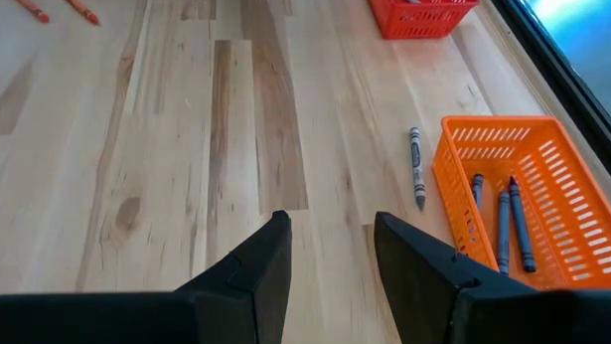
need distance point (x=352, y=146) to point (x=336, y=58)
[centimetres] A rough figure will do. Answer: 13
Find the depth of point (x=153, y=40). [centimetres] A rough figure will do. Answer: 38
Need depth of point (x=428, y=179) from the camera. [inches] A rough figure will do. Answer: 12
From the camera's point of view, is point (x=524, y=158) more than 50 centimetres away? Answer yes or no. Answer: No.
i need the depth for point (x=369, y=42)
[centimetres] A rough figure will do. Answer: 41
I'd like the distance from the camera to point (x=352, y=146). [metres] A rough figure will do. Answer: 0.33
